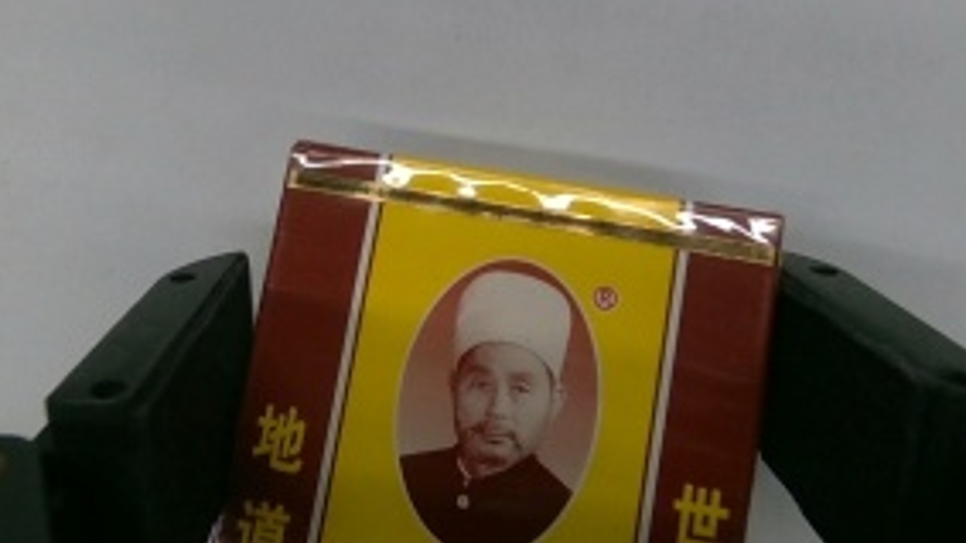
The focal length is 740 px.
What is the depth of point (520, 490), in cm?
7.9
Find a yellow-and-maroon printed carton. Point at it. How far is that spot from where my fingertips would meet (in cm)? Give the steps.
Where the fingertips would meet: pixel (490, 285), depth ≈ 11.2 cm
Yellow-and-maroon printed carton: pixel (500, 425), depth ≈ 8.0 cm
Forward = object depth - fingertip depth = 8.0 - 11.2 = -3.2 cm
Right of the fingertips ≈ -0.2 cm
Down from the fingertips ≈ 1.3 cm
Straight-line distance = √(forward² + right² + down²) = √((-3.2)² + (-0.2)² + 1.3²) = 3.5 cm
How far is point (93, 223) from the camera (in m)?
0.117
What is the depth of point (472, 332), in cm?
8.0
